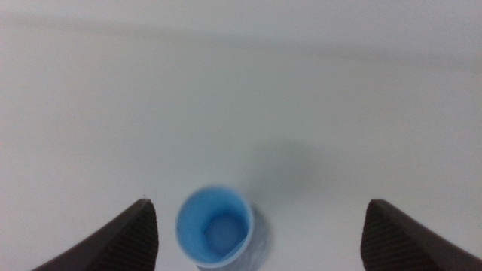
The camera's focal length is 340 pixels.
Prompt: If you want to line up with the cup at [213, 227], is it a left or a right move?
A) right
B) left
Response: B

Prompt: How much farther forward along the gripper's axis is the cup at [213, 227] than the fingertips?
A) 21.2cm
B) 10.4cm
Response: A

